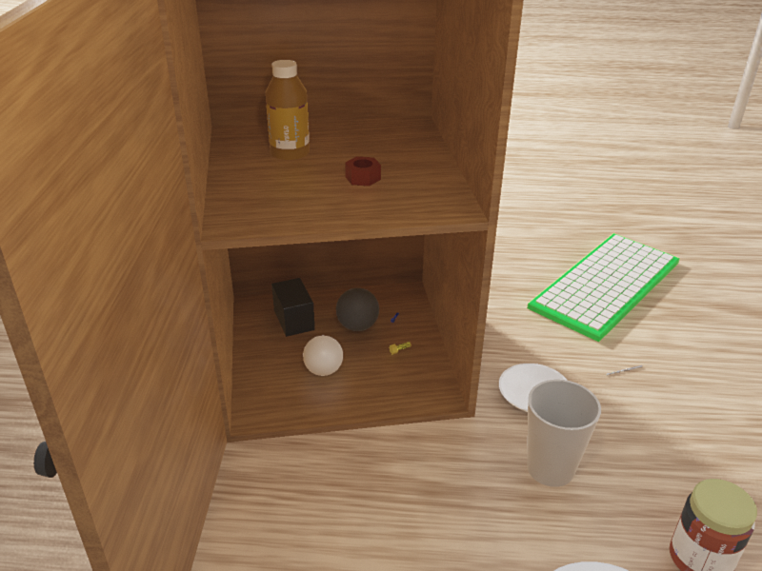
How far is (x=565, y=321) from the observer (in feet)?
3.789

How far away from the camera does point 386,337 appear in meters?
1.118

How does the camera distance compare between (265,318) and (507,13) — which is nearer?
(507,13)

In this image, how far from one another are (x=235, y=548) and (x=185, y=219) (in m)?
0.375

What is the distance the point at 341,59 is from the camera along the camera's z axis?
3.301ft

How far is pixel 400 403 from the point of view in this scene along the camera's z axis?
1002mm

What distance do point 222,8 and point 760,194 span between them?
3.872 feet

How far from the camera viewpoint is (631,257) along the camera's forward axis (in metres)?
1.306

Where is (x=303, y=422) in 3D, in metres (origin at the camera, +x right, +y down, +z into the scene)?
(-0.103, 0.182, 0.970)

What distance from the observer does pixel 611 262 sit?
128.7 cm

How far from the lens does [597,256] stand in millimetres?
1302

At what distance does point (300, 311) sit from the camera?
3.608 ft

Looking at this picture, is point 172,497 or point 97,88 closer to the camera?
point 97,88

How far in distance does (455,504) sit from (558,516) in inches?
4.78

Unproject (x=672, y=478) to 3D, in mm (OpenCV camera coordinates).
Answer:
(365, 241, 912)

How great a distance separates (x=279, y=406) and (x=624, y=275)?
64.1 cm

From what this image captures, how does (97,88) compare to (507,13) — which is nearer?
(97,88)
